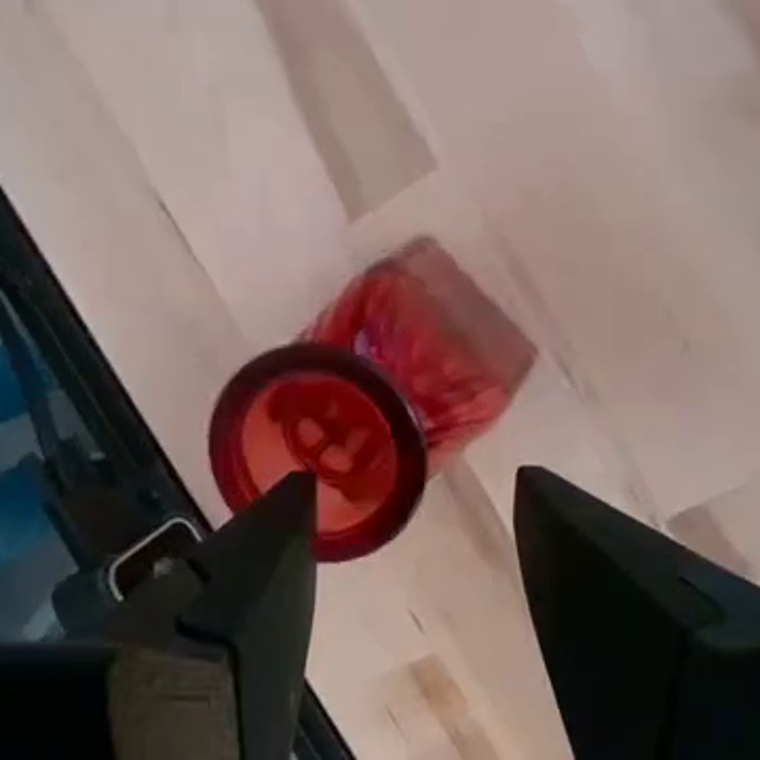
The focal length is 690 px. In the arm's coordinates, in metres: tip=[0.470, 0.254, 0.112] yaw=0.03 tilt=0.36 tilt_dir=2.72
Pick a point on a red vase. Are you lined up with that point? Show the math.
Red vase: at (372, 412)
Spot straight below the gripper: (422, 492)
Offset right in the picture ~ -0.009 m
Offset up in the picture ~ 0.012 m
Picture right, in the arm's axes = (cos(yaw), sin(yaw)) = (cos(0.03), sin(0.03)) = (1.000, 0.030)
Picture up, in the arm's axes = (-sin(yaw), cos(yaw)) = (-0.030, 1.000)
Move = offset right * picture right + offset up * picture up = -0.009 * (1.000, 0.030) + 0.012 * (-0.030, 1.000) = (-0.009, 0.012) m
Target = tip + move = (0.470, 0.254) + (-0.009, 0.012) = (0.461, 0.266) m
Length of the move = sqrt((-0.009)**2 + 0.012**2) = 0.015 m
Lined up (within 0.02 m)? 0.015 < 0.02, so yes
